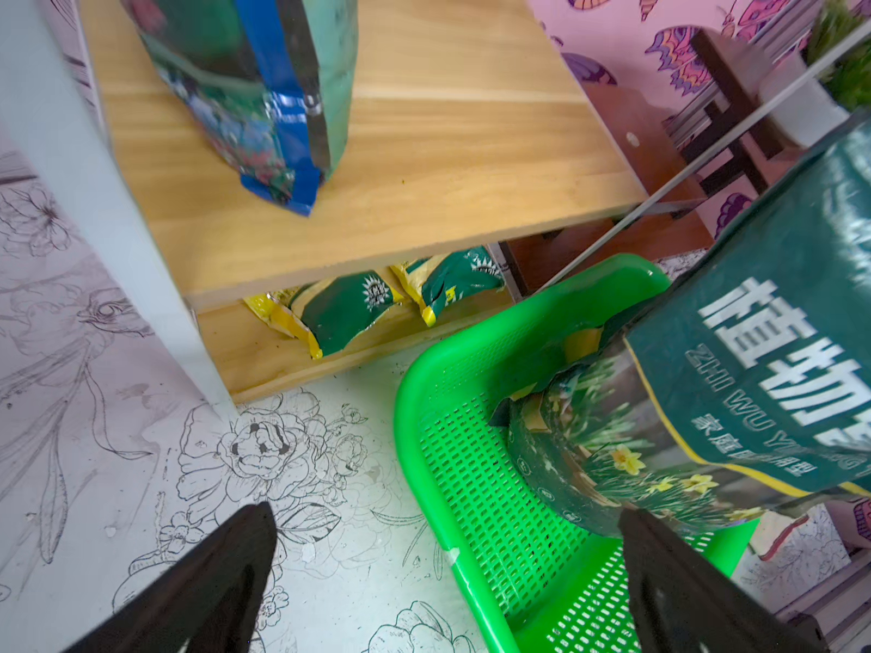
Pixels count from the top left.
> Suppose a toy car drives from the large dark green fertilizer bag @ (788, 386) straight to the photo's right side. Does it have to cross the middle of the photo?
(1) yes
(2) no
(2)
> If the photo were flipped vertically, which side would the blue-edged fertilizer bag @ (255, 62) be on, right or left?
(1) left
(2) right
(1)
